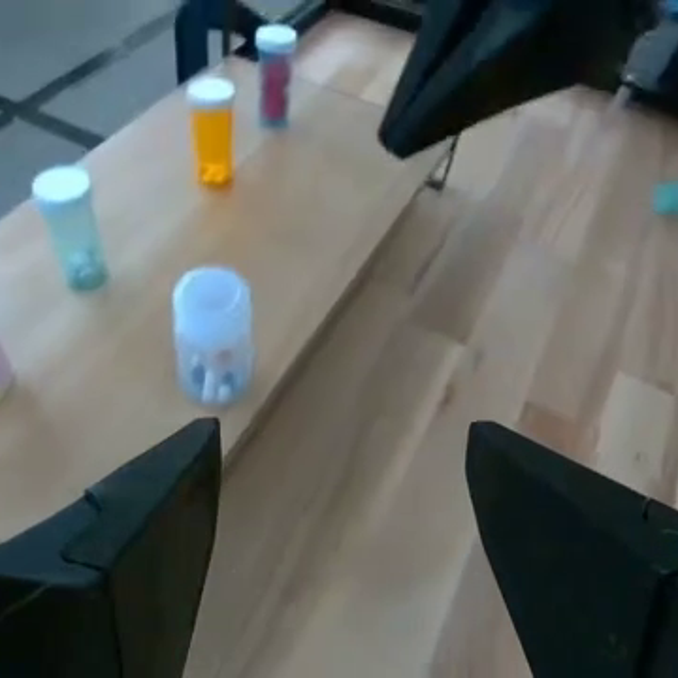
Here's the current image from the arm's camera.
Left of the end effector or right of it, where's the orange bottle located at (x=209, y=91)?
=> That's left.
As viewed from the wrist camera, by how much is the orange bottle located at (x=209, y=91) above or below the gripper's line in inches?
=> Approximately 2.8in up.
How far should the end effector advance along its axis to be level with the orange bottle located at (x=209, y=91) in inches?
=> I'd say 10.8in.
